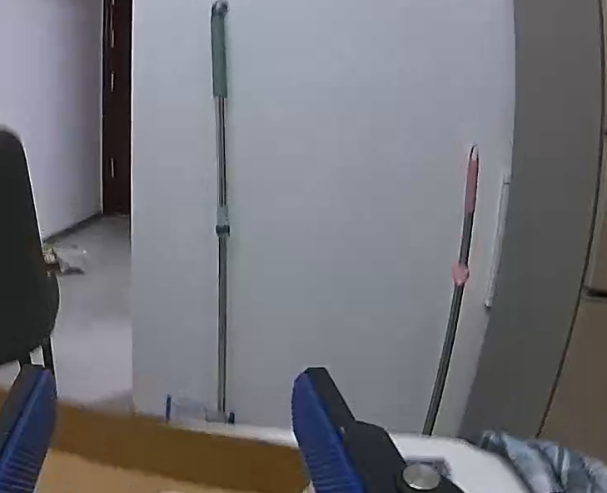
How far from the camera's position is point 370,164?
1.227 m

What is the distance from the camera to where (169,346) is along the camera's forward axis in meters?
1.369

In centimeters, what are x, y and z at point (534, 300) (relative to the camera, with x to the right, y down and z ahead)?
(49.4, 10.9, 100.0)

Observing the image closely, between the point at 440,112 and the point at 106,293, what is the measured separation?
203.9 centimetres

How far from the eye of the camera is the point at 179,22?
1155 millimetres

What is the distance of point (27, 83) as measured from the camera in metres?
2.701

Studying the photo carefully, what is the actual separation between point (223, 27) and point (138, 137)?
35.4cm

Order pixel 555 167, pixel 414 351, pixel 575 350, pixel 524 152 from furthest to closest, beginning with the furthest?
pixel 414 351 > pixel 524 152 > pixel 555 167 > pixel 575 350

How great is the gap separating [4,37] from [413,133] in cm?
243.7

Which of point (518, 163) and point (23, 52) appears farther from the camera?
point (23, 52)

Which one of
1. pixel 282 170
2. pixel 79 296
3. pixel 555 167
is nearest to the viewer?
pixel 555 167

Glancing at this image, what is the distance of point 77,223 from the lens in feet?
12.050

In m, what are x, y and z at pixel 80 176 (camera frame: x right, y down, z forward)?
(-1.685, -0.541, 3.616)

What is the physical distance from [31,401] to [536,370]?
3.347 ft

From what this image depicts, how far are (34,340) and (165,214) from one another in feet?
1.509

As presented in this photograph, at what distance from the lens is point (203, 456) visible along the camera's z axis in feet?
0.826

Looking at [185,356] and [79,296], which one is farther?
[79,296]

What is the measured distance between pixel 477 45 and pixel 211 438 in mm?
1171

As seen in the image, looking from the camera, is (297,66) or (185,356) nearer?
(297,66)

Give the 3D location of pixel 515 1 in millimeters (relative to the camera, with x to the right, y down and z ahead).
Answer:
(557, -577, 1081)

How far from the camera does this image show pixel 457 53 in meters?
1.151

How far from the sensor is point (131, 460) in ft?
0.839

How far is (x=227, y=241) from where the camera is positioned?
128.3cm
